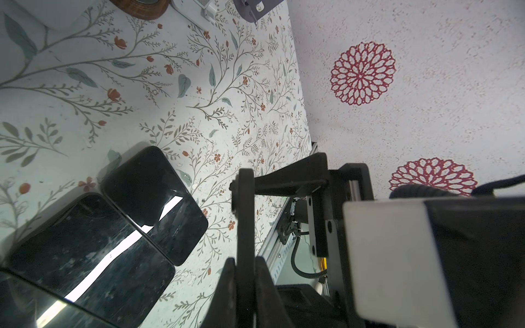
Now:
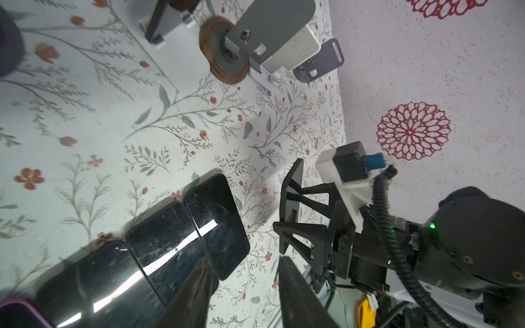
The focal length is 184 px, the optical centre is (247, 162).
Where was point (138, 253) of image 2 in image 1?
[36, 274]
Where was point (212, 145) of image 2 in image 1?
[133, 109]
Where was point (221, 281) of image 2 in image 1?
[177, 267]
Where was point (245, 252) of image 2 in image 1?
[203, 228]
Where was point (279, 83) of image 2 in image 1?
[218, 21]
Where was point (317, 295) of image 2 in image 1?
[285, 247]
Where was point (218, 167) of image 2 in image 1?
[148, 138]
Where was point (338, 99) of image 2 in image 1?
[291, 44]
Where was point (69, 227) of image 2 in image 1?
out of view
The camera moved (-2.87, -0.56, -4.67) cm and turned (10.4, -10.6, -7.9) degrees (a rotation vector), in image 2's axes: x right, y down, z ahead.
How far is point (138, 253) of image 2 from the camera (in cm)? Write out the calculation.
Same point in image 1: (36, 274)
Lens distortion: small, but non-square pixels can throw off triangulation
Depth ≈ 20.5 cm
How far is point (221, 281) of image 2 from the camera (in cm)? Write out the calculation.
Same point in image 1: (177, 267)
Lens distortion: small, but non-square pixels can throw off triangulation
Depth ≈ 29.1 cm
